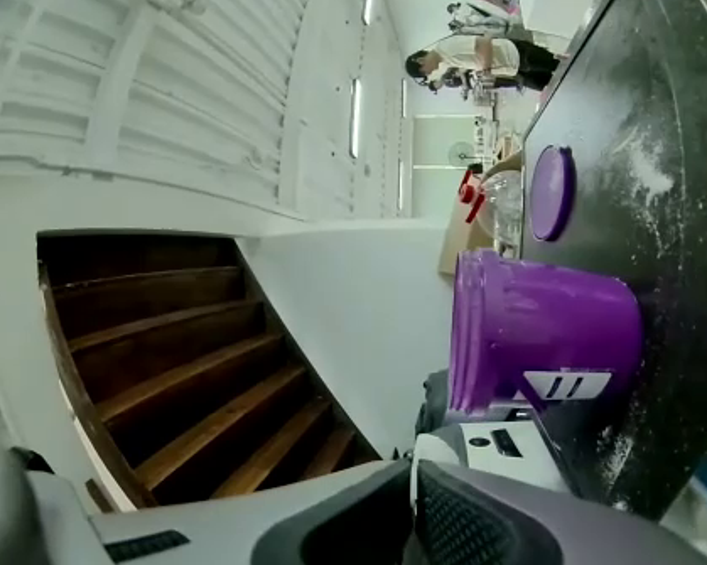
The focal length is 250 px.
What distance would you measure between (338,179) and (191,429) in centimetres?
334.9

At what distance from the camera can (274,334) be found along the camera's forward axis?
5.456 ft

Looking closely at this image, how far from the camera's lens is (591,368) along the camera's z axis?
0.13 metres

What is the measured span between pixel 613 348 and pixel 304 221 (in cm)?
254.3

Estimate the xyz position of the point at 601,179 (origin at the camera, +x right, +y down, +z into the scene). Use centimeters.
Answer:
(26.1, -13.4, 19.9)

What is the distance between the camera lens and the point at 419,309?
149.8 cm

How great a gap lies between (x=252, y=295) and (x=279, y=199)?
1.09 meters

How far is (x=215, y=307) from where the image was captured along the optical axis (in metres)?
1.43

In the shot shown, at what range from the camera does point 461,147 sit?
5428mm

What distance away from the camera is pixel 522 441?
425mm

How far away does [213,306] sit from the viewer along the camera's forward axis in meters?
1.46

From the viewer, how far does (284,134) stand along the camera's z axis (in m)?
2.44

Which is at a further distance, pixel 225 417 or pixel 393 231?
pixel 393 231

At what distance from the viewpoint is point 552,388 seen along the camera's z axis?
0.476 feet

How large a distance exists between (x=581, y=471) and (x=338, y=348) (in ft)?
5.11

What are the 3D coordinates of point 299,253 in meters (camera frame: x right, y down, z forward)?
(-0.362, -0.194, 1.776)

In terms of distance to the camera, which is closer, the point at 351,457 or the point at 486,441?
the point at 486,441

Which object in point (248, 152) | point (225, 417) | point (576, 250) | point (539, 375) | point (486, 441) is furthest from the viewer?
point (248, 152)

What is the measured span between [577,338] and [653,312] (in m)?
0.07

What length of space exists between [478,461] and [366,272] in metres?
1.31

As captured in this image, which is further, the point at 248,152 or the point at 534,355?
the point at 248,152

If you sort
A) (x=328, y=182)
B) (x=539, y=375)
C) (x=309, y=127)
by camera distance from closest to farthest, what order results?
1. (x=539, y=375)
2. (x=309, y=127)
3. (x=328, y=182)

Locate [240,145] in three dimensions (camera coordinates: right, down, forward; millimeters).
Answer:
(-906, -1077, 1968)
